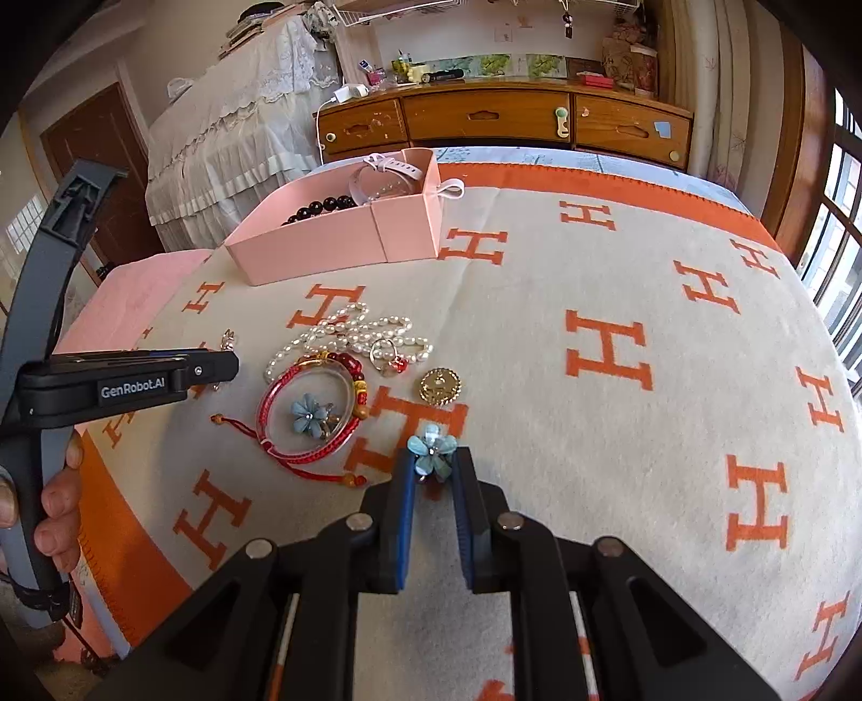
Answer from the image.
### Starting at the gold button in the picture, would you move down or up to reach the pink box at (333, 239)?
up

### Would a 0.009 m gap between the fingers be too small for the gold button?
yes

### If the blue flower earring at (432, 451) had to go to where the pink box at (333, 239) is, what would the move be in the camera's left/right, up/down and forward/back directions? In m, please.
left: 0.070 m; up: 0.123 m; forward: 0.088 m

